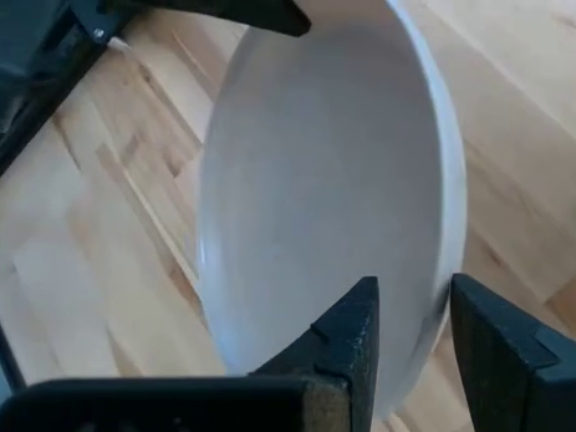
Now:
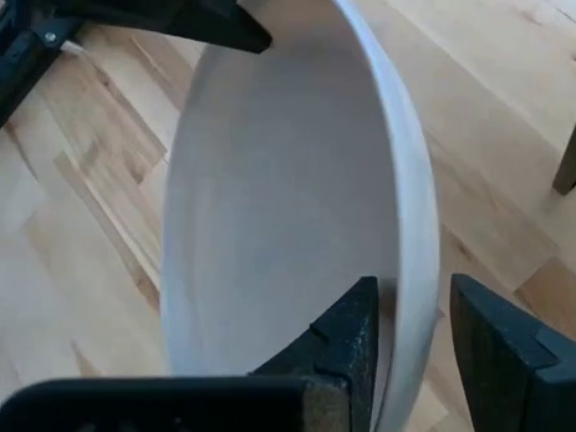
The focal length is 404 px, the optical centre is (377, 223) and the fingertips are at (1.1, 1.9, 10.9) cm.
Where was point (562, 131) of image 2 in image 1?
out of view
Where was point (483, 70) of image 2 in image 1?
[518, 73]
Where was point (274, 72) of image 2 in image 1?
[312, 58]
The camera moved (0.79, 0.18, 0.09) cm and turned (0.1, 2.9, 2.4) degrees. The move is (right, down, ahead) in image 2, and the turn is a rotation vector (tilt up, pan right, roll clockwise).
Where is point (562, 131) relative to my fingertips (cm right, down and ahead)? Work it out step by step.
In image 1: out of view, so can't triangulate
Depth by eye ≈ 27.6 cm
Right of the camera = (x − centre x) × depth / focal length = (562 − 377) × 27.6 / 404 = 12.6 cm
Down from the camera = (y − centre y) × depth / focal length = (131 − 223) × 27.6 / 404 = -6.3 cm
From the fingertips = (right, down, depth) − fingertips = (12.6, -6.3, 27.6) − (1.1, 1.9, 10.9) = (11.5, -8.2, 16.7) cm
If I closed now, would that point be between the fingertips? no
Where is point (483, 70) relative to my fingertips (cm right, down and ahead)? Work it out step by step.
In image 1: (518, 73)
Lens distortion: small
Without the rotation = (518, 73) rotated by (-0.1, -2.9, -2.4) degrees = (489, 71)
Disparity in x = 489 − 483 = 6 px, too small to triangulate
Depth by eye ≈ 29.4 cm
Right of the camera = (x − centre x) × depth / focal length = (483 − 377) × 29.4 / 404 = 7.7 cm
Down from the camera = (y − centre y) × depth / focal length = (70 − 223) × 29.4 / 404 = -11.1 cm
From the fingertips = (right, down, depth) − fingertips = (7.7, -11.1, 29.4) − (1.1, 1.9, 10.9) = (6.6, -13.0, 18.5) cm
If I closed now, would that point be between the fingertips? no
